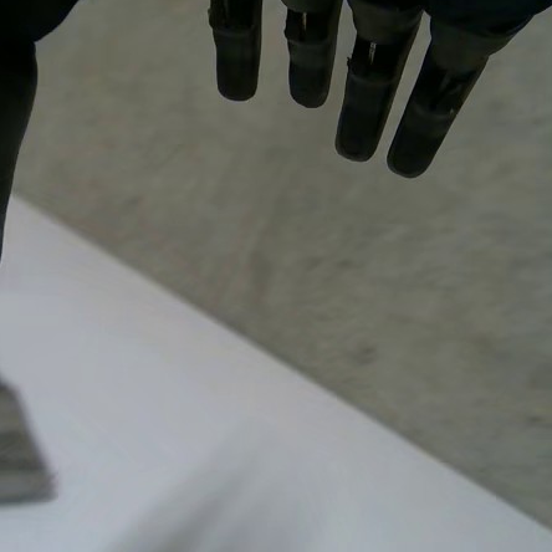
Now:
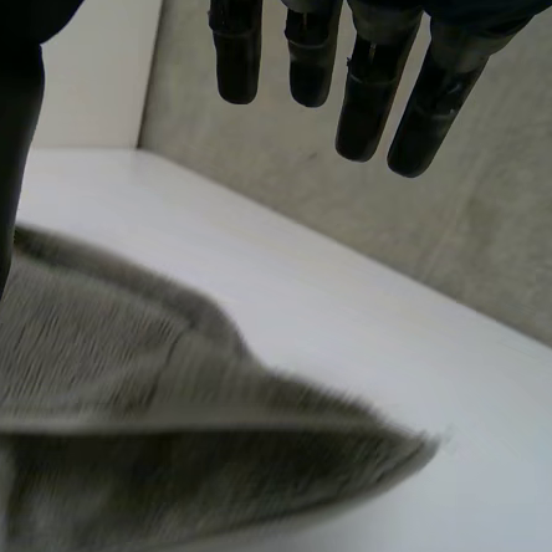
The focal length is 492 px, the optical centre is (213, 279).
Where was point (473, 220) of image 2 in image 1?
[253, 270]
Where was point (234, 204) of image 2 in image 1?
[60, 239]
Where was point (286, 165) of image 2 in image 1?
[111, 208]
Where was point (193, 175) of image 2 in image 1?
[27, 207]
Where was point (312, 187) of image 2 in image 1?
[132, 229]
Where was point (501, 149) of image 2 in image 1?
[274, 215]
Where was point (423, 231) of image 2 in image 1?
[217, 276]
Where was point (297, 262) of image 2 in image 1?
[105, 299]
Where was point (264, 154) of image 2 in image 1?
[92, 195]
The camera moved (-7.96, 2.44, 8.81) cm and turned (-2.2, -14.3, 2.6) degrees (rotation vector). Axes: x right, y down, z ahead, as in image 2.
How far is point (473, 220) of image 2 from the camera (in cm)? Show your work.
Same point in image 1: (253, 270)
Lens distortion: small
Without the rotation = (253, 270) rotated by (2.2, 14.3, -2.6) degrees = (381, 245)
Shift in x = 381 - 473 = -92 px
Pixels from centre = 381 - 213 = 168 px
Depth = (focal length * move right - pixels from centre * move ahead) / shift = (492 * (-7.96) - 168 * 8.81) / (-92) = (-3916.32 - 1480.08) / (-92) = -5396.4 / (-92) = 58.7 cm
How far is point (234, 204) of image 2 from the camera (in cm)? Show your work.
Same point in image 1: (60, 239)
Lens distortion: small
Without the rotation = (60, 239) rotated by (2.2, 14.3, -2.6) degrees = (185, 226)
Shift in x = 185 - 234 = -49 px
Pixels from centre = 185 - 213 = -28 px
Depth = (focal length * move right - pixels from centre * move ahead) / shift = (492 * (-7.96) - (-28) * 8.81) / (-49) = (-3916.32 - (-246.68)) / (-49) = -3669.64 / (-49) = 74.9 cm
